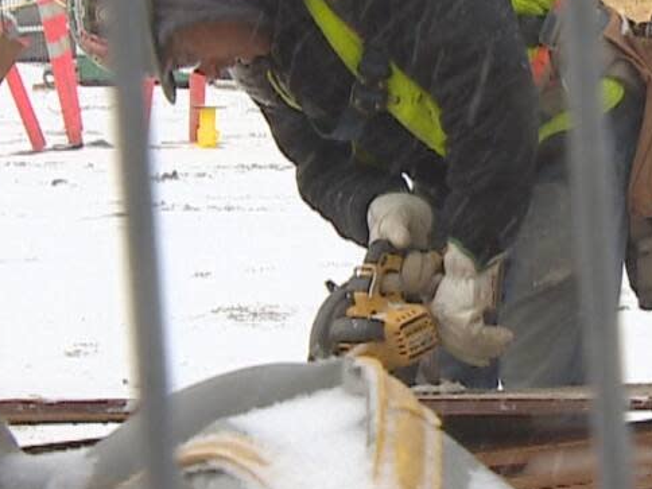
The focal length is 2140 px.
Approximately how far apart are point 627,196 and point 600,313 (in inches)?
121

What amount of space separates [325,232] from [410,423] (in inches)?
390

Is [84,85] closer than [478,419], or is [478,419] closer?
[478,419]

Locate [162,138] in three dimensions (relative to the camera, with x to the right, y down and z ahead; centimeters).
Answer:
(-138, -90, 1804)

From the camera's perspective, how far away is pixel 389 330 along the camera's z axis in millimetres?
3990

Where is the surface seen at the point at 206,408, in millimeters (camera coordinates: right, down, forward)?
(-131, 181, 2382)

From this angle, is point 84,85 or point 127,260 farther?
point 84,85

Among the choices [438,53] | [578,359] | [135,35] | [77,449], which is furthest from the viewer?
[578,359]

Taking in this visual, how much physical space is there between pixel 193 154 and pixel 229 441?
1447cm

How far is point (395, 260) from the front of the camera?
4.19 meters

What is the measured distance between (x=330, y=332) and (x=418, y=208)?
17.1 inches

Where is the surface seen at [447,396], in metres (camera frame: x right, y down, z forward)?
(0.21, 0.26, 3.64)

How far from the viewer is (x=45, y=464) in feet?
8.32

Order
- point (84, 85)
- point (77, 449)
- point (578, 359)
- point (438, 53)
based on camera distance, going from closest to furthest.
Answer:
point (77, 449)
point (438, 53)
point (578, 359)
point (84, 85)

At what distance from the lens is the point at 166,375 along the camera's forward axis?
50.5 inches

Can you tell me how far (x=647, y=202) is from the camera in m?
4.49

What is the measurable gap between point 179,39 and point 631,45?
1020 millimetres

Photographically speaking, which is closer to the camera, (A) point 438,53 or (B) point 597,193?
(B) point 597,193

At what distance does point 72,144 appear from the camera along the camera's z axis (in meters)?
17.5

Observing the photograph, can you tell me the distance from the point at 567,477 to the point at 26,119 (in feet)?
44.8

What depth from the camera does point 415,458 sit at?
2.15 metres

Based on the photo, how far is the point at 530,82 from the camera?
12.5 feet

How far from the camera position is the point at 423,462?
2.15 m
